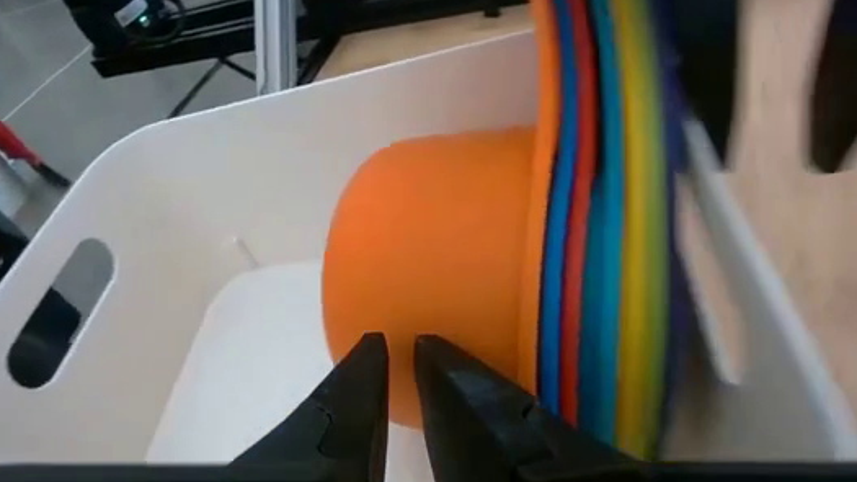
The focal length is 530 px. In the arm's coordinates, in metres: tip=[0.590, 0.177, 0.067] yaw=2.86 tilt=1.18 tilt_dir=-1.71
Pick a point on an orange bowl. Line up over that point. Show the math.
Orange bowl: at (448, 275)
Going straight down, the gripper lands at: (465, 474)
Error right in the image ≈ 0.011 m (measured parallel to the ground, though from here the point appears left of the landing spot)
Error up in the image ≈ 0.009 m
Image right, in the arm's axes = (cos(yaw), sin(yaw)) = (cos(2.86), sin(2.86)) = (-0.961, 0.278)
Image up, in the arm's axes = (-sin(yaw), cos(yaw)) = (-0.278, -0.961)
Move = error right * image right + error up * image up = 0.011 * (-0.961, 0.278) + 0.009 * (-0.278, -0.961) = (-0.013, -0.006) m
New position = tip + move = (0.590, 0.177) + (-0.013, -0.006) = (0.577, 0.171) m
Length of the move = sqrt((-0.013)^2 + (-0.006)^2) = 0.014 m
Lined up already (within 0.02 m)? 0.014 < 0.02, so yes
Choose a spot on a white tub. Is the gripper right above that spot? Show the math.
White tub: at (170, 242)
Going straight down, the gripper lands at: (465, 474)
Error right in the image ≈ -0.105 m
Error up in the image ≈ 0.099 m
Image right, in the arm's axes = (cos(yaw), sin(yaw)) = (cos(2.86), sin(2.86)) = (-0.961, 0.278)
Image up, in the arm's axes = (-sin(yaw), cos(yaw)) = (-0.278, -0.961)
Move = error right * image right + error up * image up = -0.105 * (-0.961, 0.278) + 0.099 * (-0.278, -0.961) = (0.073, -0.124) m
New position = tip + move = (0.590, 0.177) + (0.073, -0.124) = (0.663, 0.053) m
Length of the move = sqrt(0.073^2 + (-0.124)^2) = 0.144 m
Lined up (within 0.02 m)? 0.144 >= 0.02, so no
